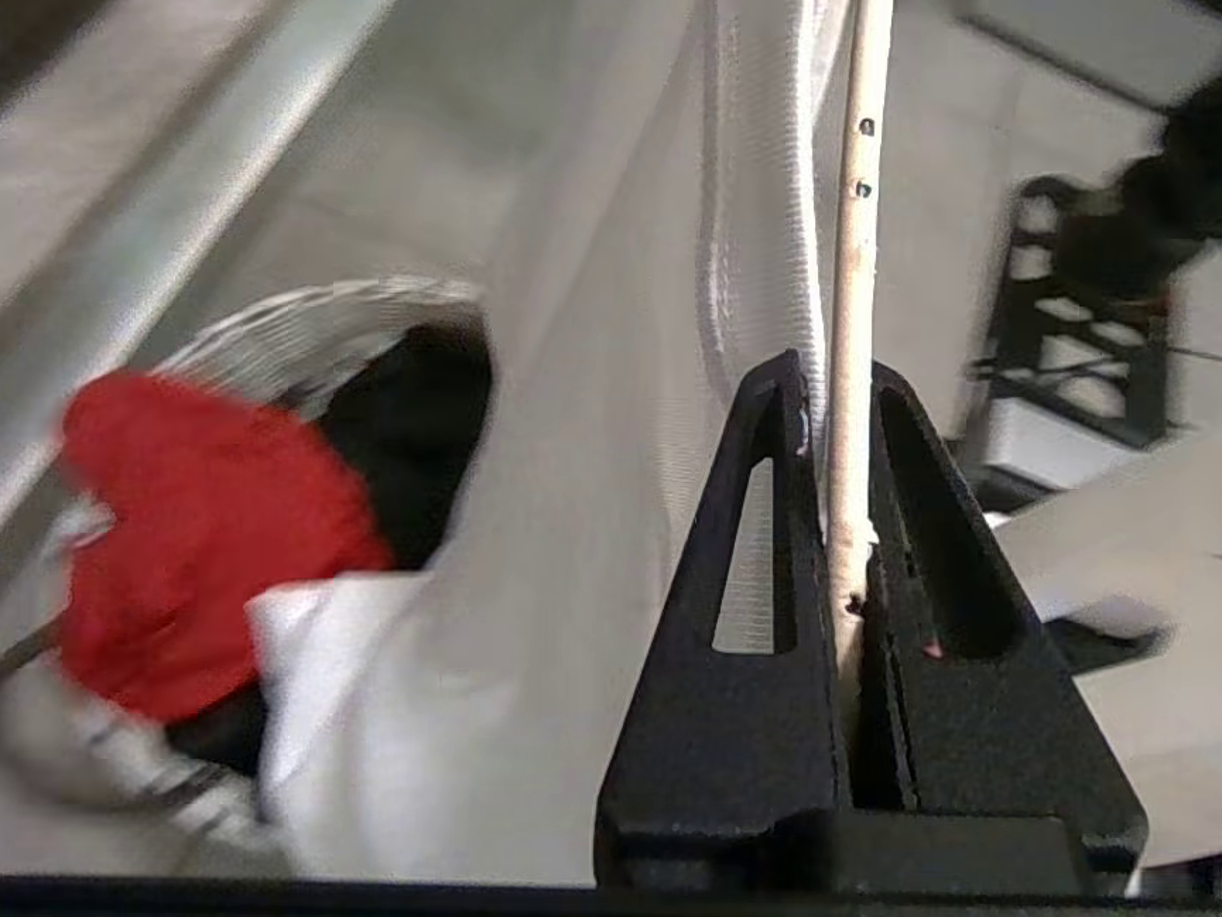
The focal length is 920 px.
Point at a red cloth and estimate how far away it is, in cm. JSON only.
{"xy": [235, 498], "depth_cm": 55.0}
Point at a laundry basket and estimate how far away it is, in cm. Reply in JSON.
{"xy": [291, 346], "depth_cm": 69.1}
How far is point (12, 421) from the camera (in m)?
0.742
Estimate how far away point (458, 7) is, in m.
1.285
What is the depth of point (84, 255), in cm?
73.2
